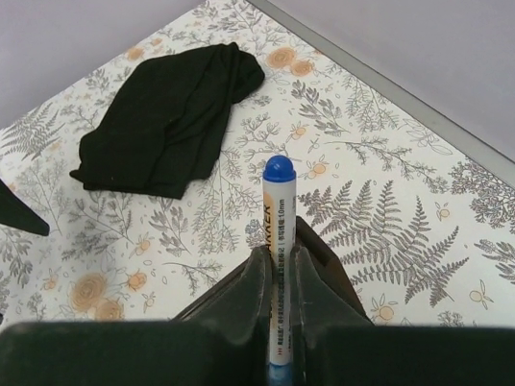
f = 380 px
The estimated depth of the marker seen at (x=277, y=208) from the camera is 132 millimetres.
